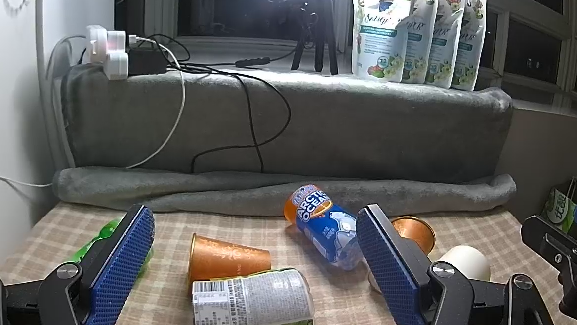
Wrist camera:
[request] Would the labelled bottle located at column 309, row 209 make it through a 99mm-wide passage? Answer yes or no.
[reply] yes
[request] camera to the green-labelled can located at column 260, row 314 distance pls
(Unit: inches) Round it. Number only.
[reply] 8
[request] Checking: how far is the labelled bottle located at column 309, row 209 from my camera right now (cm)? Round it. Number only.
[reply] 39
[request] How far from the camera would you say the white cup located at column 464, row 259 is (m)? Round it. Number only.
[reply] 0.25
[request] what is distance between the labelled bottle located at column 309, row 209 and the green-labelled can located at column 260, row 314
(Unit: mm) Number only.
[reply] 196
